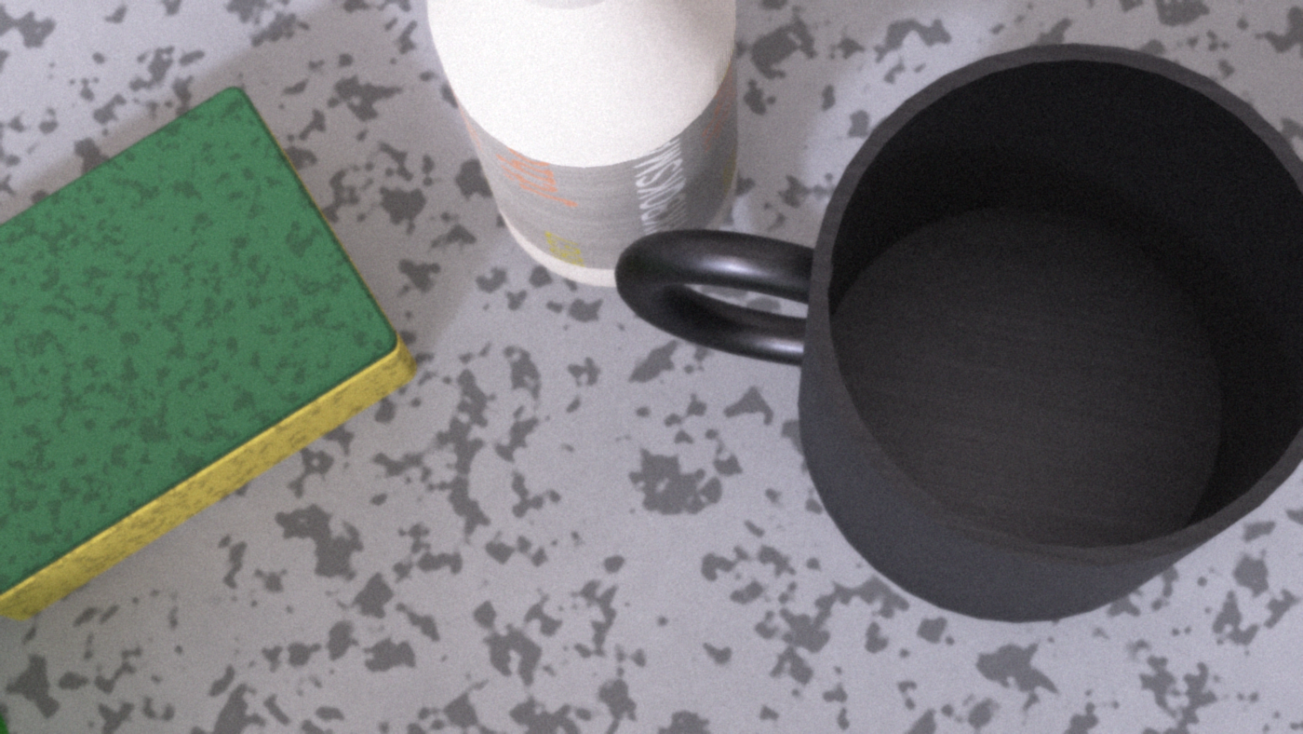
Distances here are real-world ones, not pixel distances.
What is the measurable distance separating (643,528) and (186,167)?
0.12 m

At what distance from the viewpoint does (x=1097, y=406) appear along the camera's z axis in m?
0.47

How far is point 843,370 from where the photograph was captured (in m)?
0.47

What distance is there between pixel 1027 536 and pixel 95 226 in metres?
0.20

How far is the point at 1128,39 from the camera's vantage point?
1.605ft

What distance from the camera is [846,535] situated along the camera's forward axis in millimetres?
464

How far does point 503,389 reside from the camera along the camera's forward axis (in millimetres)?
479

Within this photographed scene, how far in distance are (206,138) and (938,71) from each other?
0.15 m

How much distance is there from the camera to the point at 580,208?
424mm

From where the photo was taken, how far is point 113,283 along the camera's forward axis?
452mm

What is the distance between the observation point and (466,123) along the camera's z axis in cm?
41.6

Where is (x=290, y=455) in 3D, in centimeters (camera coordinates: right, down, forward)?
(-7.5, 1.9, 47.8)

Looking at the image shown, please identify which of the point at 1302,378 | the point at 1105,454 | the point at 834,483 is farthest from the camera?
the point at 1105,454

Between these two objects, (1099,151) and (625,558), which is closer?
(1099,151)

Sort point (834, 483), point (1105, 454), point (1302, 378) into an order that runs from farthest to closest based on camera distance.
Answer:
point (1105, 454) → point (834, 483) → point (1302, 378)

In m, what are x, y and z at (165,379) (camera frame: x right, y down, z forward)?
(-0.095, 0.002, 0.448)

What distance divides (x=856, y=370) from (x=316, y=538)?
11.7 cm

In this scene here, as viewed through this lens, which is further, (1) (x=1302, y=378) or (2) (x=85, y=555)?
(2) (x=85, y=555)

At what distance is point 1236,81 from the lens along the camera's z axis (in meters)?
0.49

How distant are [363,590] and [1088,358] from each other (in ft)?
0.52

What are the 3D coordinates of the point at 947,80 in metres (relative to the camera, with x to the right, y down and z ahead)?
(0.050, -0.049, 0.390)

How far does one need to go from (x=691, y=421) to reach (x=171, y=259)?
0.363 feet
